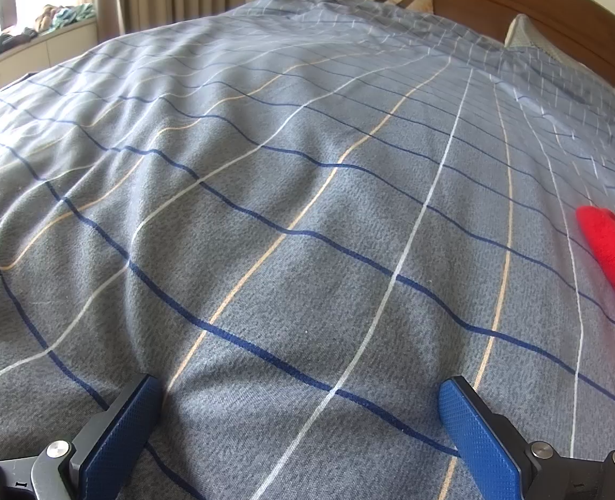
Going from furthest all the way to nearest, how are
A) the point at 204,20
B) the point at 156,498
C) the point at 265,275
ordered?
the point at 204,20
the point at 265,275
the point at 156,498

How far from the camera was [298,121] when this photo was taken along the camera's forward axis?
197 millimetres

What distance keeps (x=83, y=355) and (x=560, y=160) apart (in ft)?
1.326

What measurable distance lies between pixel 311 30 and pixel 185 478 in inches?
27.09

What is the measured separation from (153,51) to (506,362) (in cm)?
45.8

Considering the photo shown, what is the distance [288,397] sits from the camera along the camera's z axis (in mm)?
84

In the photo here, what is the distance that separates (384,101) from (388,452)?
250mm

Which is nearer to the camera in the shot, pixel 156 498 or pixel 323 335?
pixel 156 498

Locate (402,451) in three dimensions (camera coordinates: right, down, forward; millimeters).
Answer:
(26, 53, 74)

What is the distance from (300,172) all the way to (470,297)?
0.320 ft

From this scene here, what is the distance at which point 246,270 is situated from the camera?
0.373ft

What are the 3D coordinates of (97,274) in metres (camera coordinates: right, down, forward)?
(-0.076, 0.007, 0.103)

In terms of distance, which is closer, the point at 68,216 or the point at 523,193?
the point at 68,216

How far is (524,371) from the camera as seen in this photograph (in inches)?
3.67

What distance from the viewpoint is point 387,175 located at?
0.545 ft

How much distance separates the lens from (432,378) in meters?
0.090

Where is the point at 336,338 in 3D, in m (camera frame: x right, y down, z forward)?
(0.009, 0.027, 0.099)

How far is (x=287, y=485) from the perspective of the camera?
0.218ft

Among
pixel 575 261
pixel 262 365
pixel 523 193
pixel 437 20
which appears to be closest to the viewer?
pixel 262 365

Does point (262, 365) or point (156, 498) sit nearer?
point (156, 498)

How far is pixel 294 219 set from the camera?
13.5 centimetres

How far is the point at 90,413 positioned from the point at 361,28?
0.812 m

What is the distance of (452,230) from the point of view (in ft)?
0.467
